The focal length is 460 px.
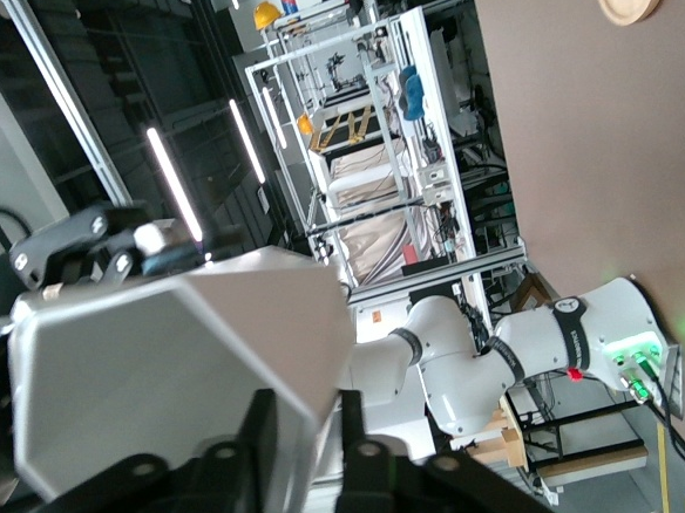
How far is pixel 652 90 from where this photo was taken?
0.601m

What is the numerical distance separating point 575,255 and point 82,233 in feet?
3.538

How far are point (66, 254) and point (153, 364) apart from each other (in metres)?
0.127

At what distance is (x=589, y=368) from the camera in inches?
31.59

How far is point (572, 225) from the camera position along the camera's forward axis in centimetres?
103.0

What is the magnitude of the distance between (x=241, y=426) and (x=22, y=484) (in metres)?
0.152

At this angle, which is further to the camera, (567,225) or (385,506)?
(567,225)

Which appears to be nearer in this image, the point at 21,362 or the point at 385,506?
the point at 385,506

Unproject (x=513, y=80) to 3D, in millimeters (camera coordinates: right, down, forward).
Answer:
(430, -446, 1137)

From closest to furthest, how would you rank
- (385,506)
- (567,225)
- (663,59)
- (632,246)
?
(385,506)
(663,59)
(632,246)
(567,225)

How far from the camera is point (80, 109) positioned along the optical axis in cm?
131.9

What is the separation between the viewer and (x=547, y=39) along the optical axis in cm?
86.6

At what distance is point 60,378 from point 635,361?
0.856 meters

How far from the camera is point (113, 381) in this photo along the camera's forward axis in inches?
6.47

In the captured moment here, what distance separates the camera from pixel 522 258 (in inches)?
62.86

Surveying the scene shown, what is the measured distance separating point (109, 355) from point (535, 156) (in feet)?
3.815

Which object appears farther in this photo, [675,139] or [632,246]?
[632,246]

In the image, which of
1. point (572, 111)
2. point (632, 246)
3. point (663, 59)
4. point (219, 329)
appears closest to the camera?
point (219, 329)

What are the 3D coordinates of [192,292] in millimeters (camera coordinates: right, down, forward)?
(-48, 11, 145)

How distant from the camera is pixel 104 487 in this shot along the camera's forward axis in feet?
0.333

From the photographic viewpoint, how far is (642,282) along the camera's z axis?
2.585ft

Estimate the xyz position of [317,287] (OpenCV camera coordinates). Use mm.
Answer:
(-11, 14, 203)

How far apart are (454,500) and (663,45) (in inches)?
26.14
